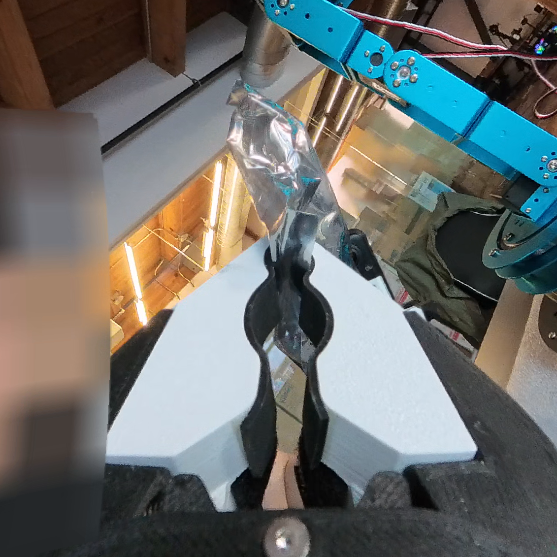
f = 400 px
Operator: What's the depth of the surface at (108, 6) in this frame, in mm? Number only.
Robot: 2589
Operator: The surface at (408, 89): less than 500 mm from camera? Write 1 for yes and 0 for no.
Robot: 1
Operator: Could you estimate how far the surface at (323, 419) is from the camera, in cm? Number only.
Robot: 7.1
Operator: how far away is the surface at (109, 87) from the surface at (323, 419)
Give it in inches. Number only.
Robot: 136.9
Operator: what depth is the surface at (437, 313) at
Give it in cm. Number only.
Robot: 173.3
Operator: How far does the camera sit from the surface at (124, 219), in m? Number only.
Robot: 2.594
